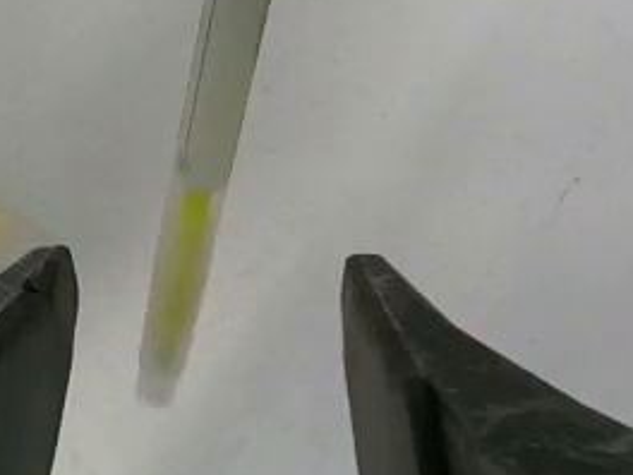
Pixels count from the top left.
Say the depth of pixel (x=125, y=68). No need to be exact.
Approximately 17 in.

Say the depth of pixel (x=164, y=130). No need to be exact.
Approximately 17 in.

Say the depth of pixel (x=540, y=284). No need to be exact.
Approximately 17 in.

Say the depth of pixel (x=516, y=457). No need to be exact.
Approximately 3 in.

Say the depth of pixel (x=257, y=92). No need to be exact.
Approximately 18 in.

Say the depth of pixel (x=169, y=3). No need to be exact.
Approximately 18 in.

